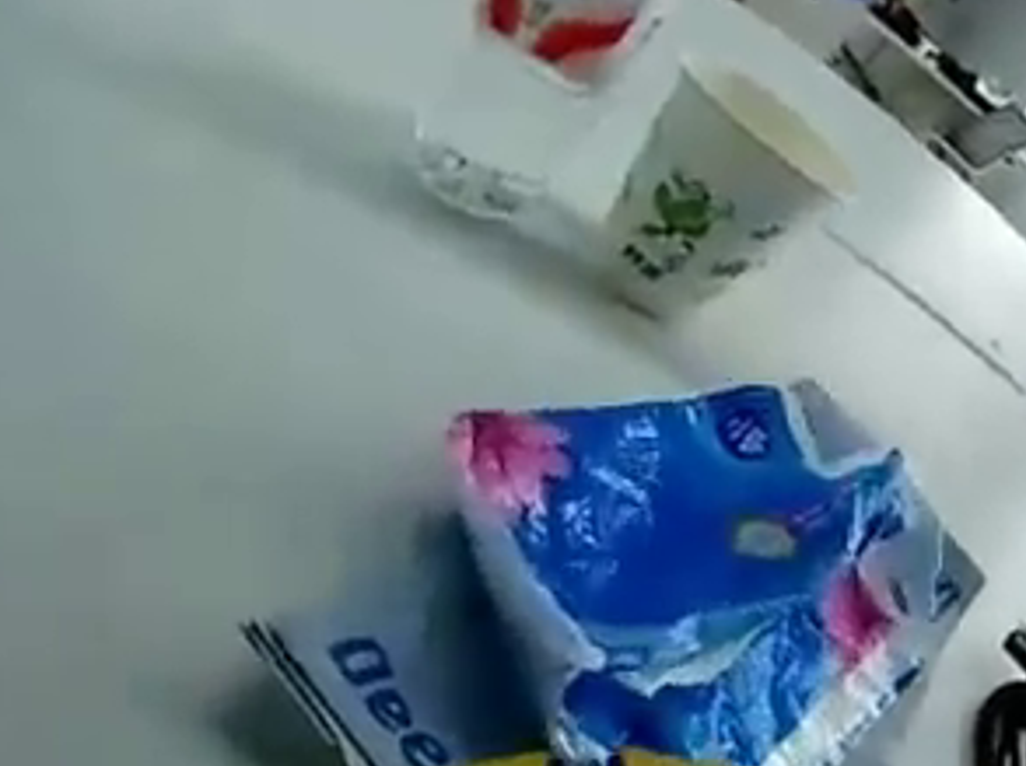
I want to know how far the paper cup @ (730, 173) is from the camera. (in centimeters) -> 22cm or so.
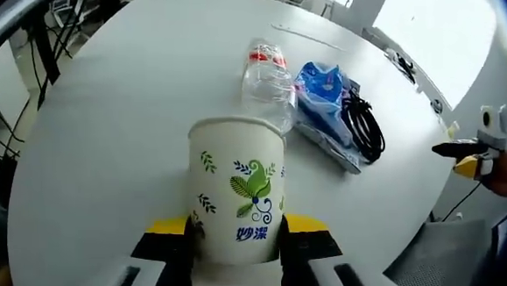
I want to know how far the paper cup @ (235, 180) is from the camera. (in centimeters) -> 9cm or so.
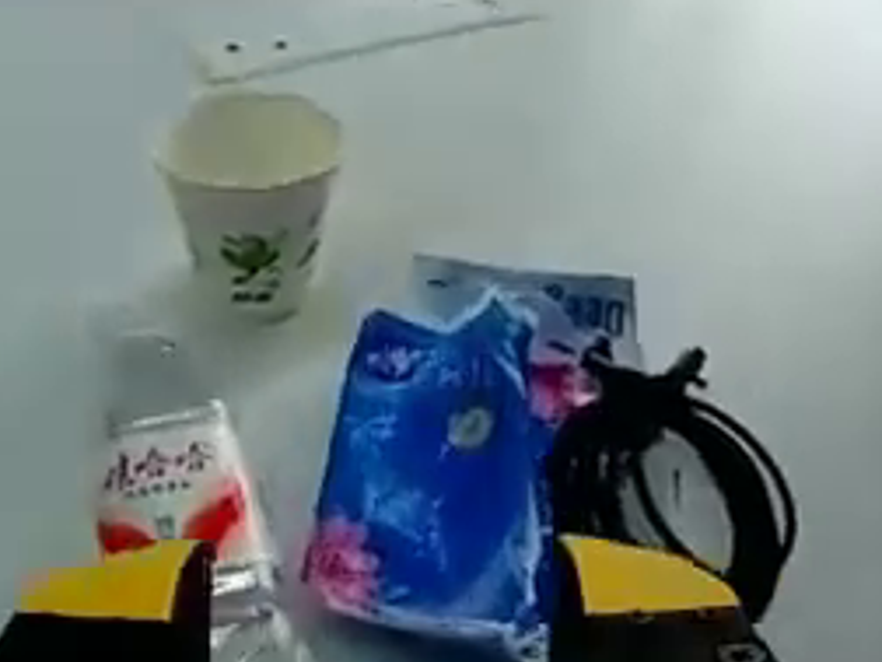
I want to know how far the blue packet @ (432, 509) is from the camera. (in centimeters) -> 23cm or so.
